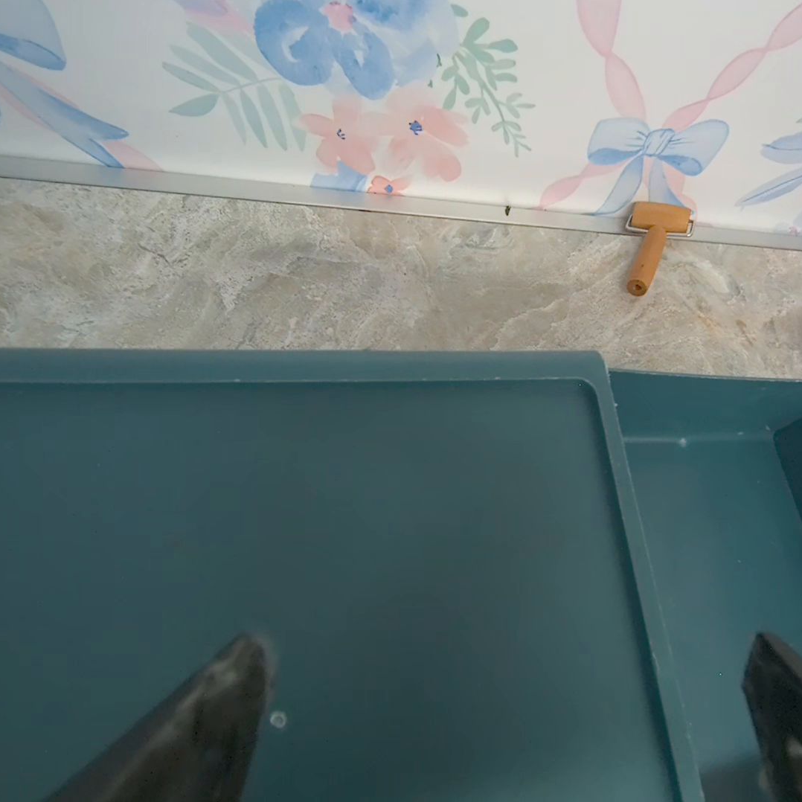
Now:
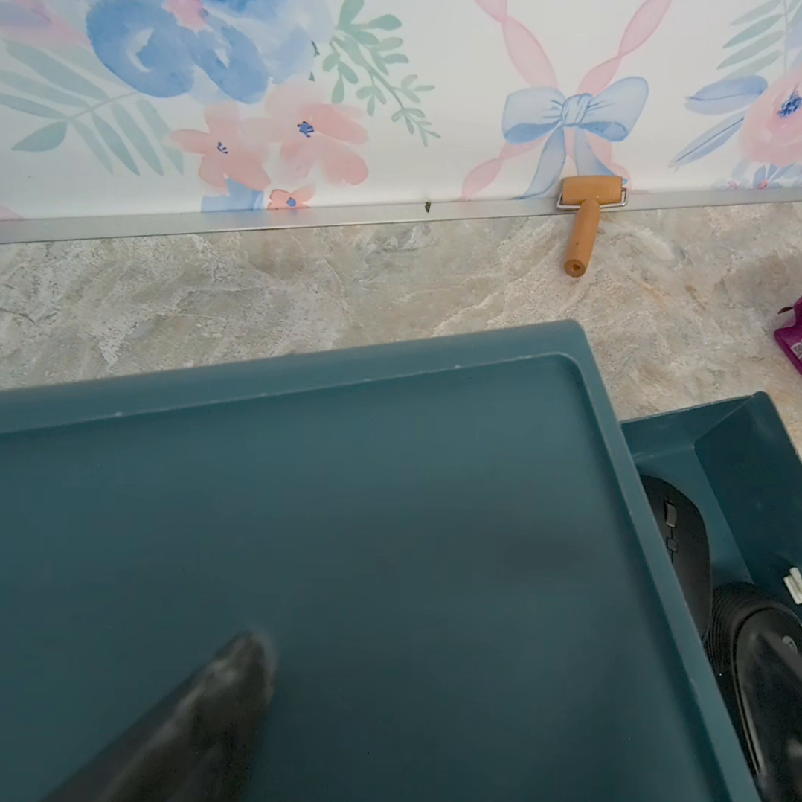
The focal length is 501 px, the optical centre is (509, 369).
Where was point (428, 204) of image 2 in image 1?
[508, 208]
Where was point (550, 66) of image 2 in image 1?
[641, 101]
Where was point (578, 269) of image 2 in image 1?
[639, 289]
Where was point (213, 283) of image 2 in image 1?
[318, 252]
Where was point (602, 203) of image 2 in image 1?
[669, 231]
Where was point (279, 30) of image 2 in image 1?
[412, 41]
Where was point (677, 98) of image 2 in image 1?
[754, 144]
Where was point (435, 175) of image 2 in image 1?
[519, 183]
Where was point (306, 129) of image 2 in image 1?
[415, 127]
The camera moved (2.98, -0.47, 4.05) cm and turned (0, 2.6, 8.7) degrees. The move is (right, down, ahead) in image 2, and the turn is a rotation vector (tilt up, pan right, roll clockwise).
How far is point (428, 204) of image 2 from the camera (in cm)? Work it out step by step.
In image 1: (508, 208)
Lens distortion: small, but non-square pixels can throw off triangulation
Depth: about 47.8 cm
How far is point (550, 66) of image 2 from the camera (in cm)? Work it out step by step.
In image 1: (641, 101)
Lens distortion: small, but non-square pixels can throw off triangulation
Depth: about 42.5 cm
